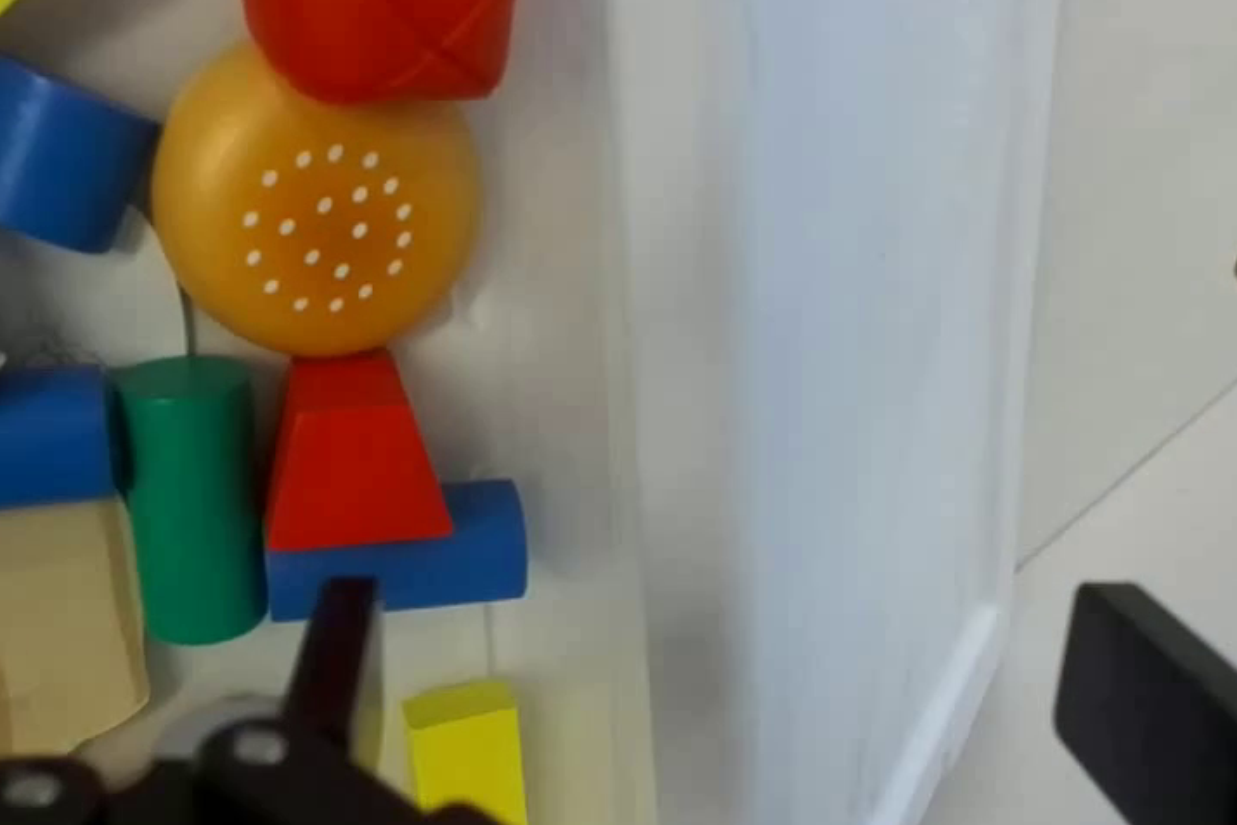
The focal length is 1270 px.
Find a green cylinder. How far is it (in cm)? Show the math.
Pixel: (187, 394)
Opposite edges: (179, 357), (209, 641)
Apparent size = sqrt((209 - 179)^2 + (641 - 357)^2) = 286 px
True size: about 6.4 cm
Distance from the camera = focal length * true size / apparent size = 1270 * 6.4 / 286 = 28.4 cm
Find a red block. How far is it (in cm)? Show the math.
Pixel: (350, 472)
Opposite edges: (342, 359), (360, 545)
Apparent size = sqrt((360 - 342)^2 + (545 - 359)^2) = 187 px
True size: about 4.2 cm
Distance from the camera = focal length * true size / apparent size = 1270 * 4.2 / 187 = 28.5 cm
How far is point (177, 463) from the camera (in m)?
0.272
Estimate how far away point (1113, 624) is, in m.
0.147
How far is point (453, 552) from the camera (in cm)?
29.1
